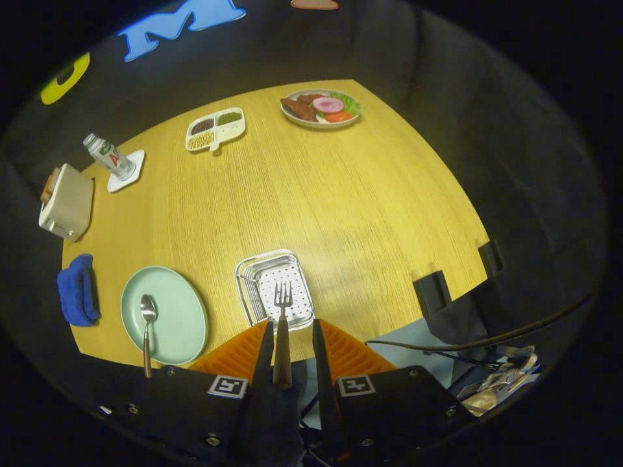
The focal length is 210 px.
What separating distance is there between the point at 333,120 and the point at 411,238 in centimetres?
34.3

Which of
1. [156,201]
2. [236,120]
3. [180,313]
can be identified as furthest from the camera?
[236,120]

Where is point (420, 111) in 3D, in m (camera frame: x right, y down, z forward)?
(0.335, -0.419, 0.450)

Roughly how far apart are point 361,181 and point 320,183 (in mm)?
78

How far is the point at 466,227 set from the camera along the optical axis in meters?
0.351

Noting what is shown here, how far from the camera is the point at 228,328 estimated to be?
0.932 feet

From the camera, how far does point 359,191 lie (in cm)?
37.1

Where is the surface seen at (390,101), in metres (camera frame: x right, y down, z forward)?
(0.275, -0.508, 0.524)

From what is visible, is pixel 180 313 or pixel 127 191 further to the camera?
pixel 127 191

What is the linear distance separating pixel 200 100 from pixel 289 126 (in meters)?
0.339

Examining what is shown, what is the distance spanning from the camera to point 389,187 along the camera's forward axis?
0.376 metres

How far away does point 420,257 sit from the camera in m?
0.329

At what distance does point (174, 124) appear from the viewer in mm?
436

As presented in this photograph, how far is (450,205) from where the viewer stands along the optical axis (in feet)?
1.205

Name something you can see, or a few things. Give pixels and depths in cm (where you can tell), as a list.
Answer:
- small bottle [108,156]
- pale green plate [182,304]: 28.2 cm
- cream toaster [68,202]
- blue cloth [77,289]
- white coaster [137,160]: 38.4 cm
- yellow wooden bench [329,195]: 36.6 cm

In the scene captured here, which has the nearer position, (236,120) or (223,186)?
(223,186)

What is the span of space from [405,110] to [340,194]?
1.524ft

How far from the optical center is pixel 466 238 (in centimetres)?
34.2
